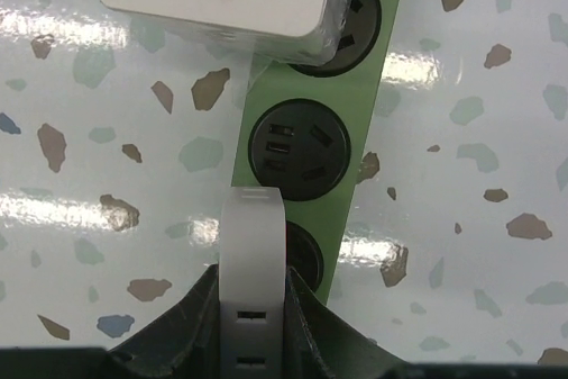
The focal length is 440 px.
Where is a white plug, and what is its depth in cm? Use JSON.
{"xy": [252, 244], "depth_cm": 11.7}
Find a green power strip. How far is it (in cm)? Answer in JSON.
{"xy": [362, 88], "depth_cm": 15.4}
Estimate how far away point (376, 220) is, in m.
0.20
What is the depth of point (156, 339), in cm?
8.5
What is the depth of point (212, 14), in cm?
10.0
